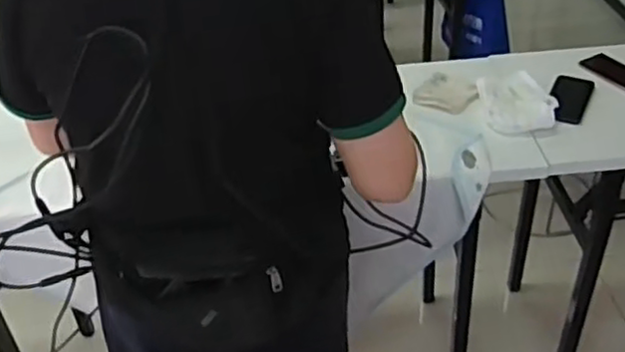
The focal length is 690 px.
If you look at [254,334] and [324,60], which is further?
[254,334]

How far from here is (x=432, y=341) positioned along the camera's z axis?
202.5 centimetres

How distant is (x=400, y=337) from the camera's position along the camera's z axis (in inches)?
81.00

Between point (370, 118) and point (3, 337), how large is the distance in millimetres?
1002

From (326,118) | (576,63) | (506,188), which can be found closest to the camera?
(326,118)

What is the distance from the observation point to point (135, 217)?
2.730 ft

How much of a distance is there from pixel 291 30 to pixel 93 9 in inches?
8.61

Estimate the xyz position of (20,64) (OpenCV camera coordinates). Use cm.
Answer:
(-33.9, -13.1, 80.0)

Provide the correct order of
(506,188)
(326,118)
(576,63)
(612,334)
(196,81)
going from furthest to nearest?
(506,188)
(612,334)
(576,63)
(326,118)
(196,81)

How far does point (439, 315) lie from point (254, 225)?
1.310 metres

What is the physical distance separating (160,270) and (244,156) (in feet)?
0.573

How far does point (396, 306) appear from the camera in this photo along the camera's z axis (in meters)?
2.041

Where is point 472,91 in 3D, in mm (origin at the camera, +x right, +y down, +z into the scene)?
(340, -181, 1434)

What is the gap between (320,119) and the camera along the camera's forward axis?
824 mm

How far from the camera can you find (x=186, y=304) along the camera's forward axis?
33.63 inches

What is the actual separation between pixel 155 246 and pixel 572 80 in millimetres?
1027

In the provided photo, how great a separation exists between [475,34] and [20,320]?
5.589ft

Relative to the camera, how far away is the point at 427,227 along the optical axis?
1262 millimetres

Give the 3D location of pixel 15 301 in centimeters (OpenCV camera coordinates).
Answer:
(-69.7, 29.2, 164.9)

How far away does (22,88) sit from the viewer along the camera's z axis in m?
0.820

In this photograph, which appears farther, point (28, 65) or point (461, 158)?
point (461, 158)

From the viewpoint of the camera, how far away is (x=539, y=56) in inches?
61.14
